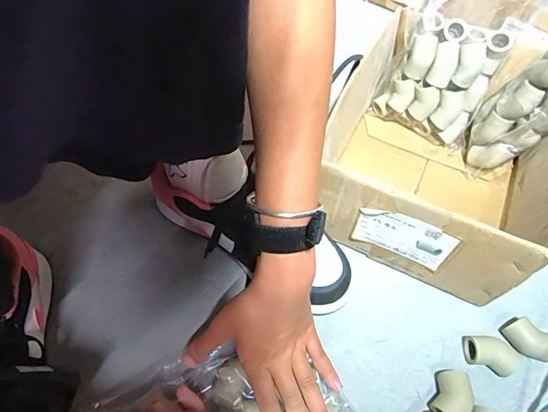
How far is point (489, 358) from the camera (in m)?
0.38
